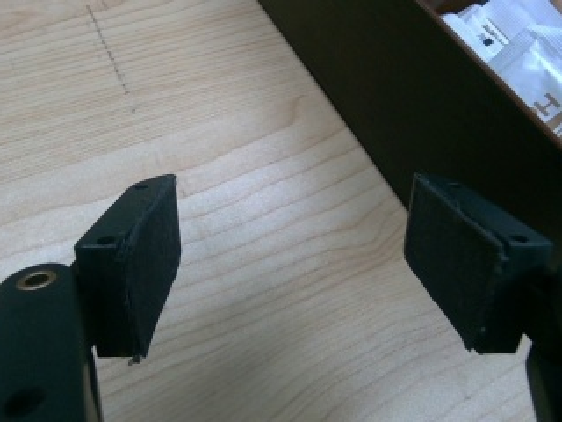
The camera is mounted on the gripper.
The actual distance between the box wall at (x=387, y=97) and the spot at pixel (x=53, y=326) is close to 12.7 cm.
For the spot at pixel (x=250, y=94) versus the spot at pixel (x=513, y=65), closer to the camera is the spot at pixel (x=513, y=65).
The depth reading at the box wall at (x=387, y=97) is 14.2 cm.
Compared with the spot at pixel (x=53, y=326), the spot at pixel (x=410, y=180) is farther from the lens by 8.9 cm.
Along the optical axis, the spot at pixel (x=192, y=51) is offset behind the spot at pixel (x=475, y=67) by 7.5 cm.
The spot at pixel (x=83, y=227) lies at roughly 13.3 cm from the camera.
